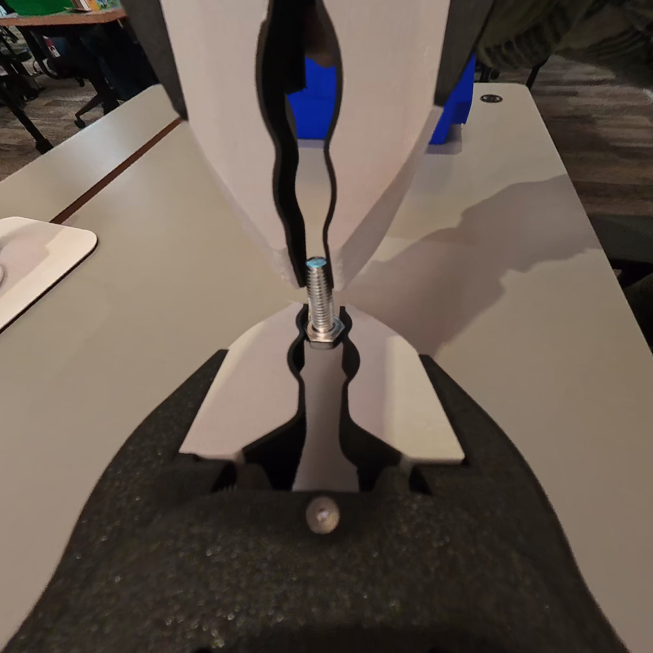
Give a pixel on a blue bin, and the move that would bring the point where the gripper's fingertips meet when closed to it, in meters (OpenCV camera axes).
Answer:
[318, 102], offset (-0.010, -0.288, 0.220)

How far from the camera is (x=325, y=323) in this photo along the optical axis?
0.360 ft

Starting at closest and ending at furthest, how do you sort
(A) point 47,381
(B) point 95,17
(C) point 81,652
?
(C) point 81,652
(A) point 47,381
(B) point 95,17

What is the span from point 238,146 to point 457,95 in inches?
14.90

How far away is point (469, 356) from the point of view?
202mm

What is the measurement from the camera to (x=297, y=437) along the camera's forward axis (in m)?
0.073

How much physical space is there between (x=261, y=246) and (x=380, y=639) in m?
0.094

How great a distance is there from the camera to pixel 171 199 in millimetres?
345

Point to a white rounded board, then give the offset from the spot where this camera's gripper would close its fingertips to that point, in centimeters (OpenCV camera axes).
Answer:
(46, 254), offset (-29.9, -6.7, 14.9)

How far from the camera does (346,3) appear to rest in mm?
56

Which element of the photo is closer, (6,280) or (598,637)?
(598,637)

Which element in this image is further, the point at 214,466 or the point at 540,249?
the point at 540,249

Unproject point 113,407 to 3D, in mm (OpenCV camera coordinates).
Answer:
(-153, 58, 197)

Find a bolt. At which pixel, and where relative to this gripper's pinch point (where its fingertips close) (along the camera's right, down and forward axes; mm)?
(319,297), offset (-2, -1, -42)

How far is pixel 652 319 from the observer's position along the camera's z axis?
28.8 cm

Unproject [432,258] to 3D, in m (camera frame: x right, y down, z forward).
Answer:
(0.101, -0.065, 0.260)

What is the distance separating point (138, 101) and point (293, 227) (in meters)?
0.735

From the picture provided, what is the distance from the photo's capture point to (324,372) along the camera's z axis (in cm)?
20.2

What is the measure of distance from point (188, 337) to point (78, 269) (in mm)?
166

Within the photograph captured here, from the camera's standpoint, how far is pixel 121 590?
0.133 feet
